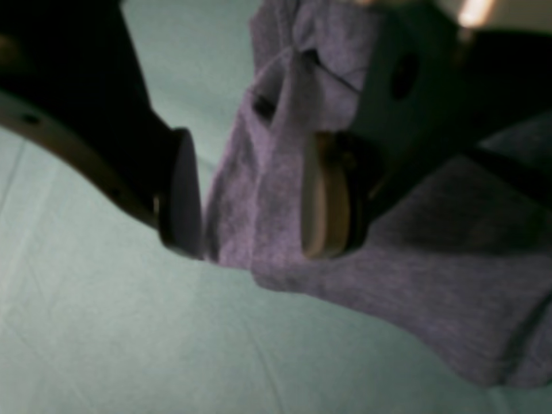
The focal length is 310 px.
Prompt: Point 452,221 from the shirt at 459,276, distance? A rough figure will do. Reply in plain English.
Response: About 25 millimetres apart.

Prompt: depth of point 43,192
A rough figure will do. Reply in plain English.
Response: I'd estimate 294 millimetres.

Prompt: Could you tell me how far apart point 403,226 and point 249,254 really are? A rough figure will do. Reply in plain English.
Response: That's roughly 87 millimetres.

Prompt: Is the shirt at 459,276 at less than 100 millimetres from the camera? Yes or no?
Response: no

